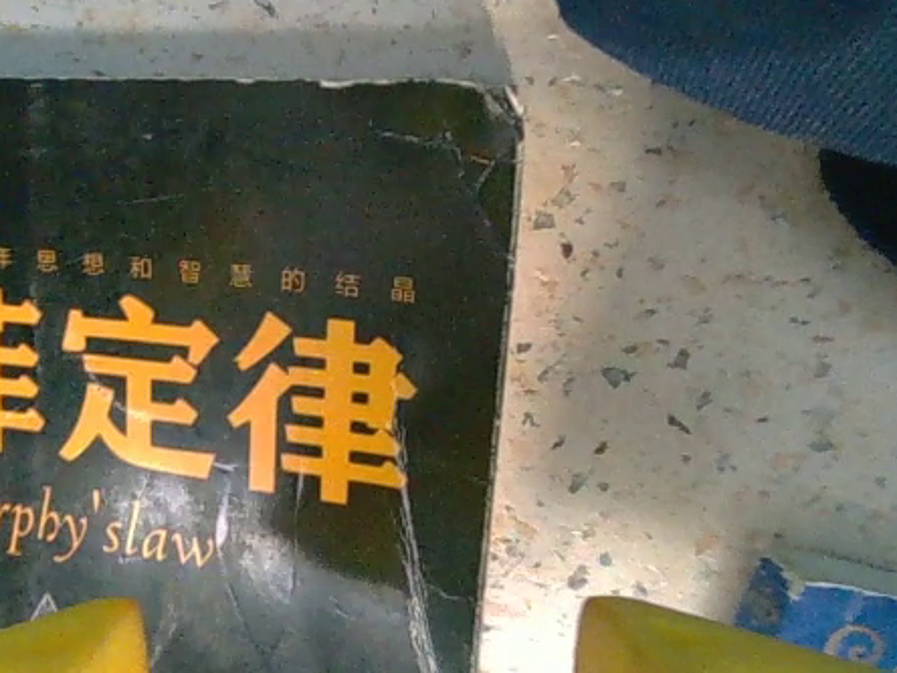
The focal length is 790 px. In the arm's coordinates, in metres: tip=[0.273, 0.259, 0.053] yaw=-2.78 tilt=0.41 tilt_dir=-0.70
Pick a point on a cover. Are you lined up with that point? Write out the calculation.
Cover: pixel (55, 346)
Where the gripper would land: (394, 561)
Gap right in the image ≈ -0.054 m
Gap up in the image ≈ 0.031 m
Image right, in the arm's axes = (cos(yaw), sin(yaw)) = (cos(-2.78), sin(-2.78)) = (-0.935, -0.354)
Image up, in the arm's axes = (-sin(yaw), cos(yaw)) = (0.354, -0.935)
Move = gap right × image right + gap up × image up = -0.054 × (-0.935, -0.354) + 0.031 × (0.354, -0.935) = (0.061, -0.010) m
Target = tip + move = (0.273, 0.259) + (0.061, -0.010) = (0.334, 0.249) m
Distance to move = √(0.061² + (-0.010)²) = 0.062 m
Lined up (within 0.02 m)? 0.062 ≥ 0.02, so no
